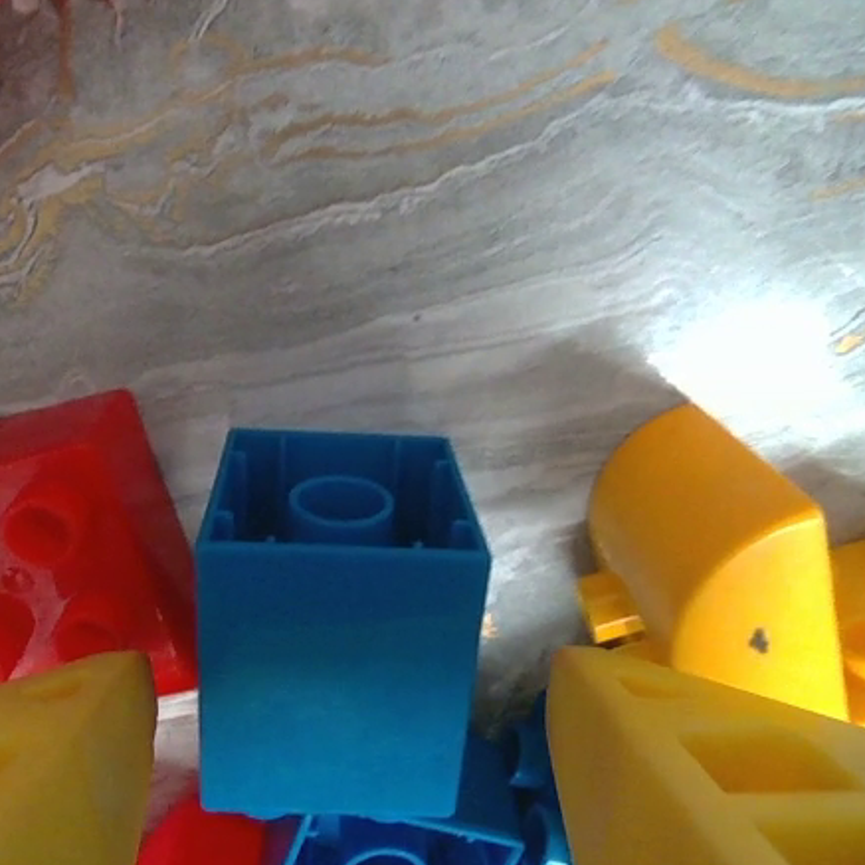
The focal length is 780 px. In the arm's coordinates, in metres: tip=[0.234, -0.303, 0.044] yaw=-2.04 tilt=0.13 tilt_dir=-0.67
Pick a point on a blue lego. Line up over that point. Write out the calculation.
Blue lego: at (343, 563)
Going straight down, the gripper lands at: (348, 693)
Error right in the image ≈ 0.000 m
Error up in the image ≈ 0.020 m
Image right, in the arm's axes = (cos(yaw), sin(yaw)) = (cos(-2.04), sin(-2.04)) = (-0.452, -0.892)
Image up, in the arm's axes = (-sin(yaw), cos(yaw)) = (0.892, -0.452)
Move = error right · image right + error up · image up = 0.000 · (-0.452, -0.892) + 0.020 · (0.892, -0.452) = (0.018, -0.009) m
Goal = tip + move = (0.234, -0.303) + (0.018, -0.009) = (0.252, -0.312) m
Distance to move = √(0.018² + (-0.009)²) = 0.02012 m
Already lined up (within 0.02 m)? 0.02012 ≥ 0.02, so no
